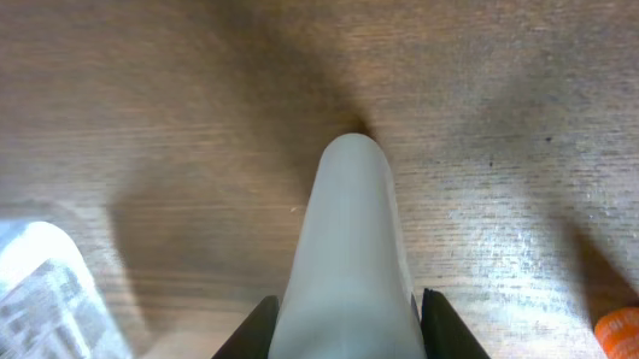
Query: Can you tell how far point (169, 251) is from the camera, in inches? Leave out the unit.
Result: 7.7
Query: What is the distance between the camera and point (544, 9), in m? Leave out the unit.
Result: 0.123
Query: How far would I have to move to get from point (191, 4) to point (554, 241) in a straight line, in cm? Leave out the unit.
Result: 17.2
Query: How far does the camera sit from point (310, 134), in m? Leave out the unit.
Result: 0.156
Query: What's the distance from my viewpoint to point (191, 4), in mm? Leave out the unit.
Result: 138
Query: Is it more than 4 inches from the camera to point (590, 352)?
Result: yes
